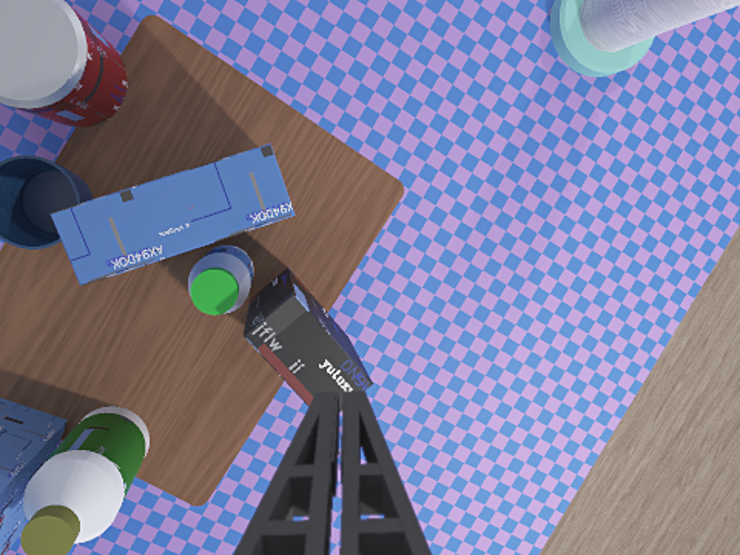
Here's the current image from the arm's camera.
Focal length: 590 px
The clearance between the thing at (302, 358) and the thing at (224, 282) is 0.9 cm.
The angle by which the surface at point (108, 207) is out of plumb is 90 degrees.
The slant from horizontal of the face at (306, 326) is 1 degree.
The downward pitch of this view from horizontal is 78 degrees.
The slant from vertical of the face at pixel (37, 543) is 90 degrees.
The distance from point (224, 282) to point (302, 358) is 7.1 cm.
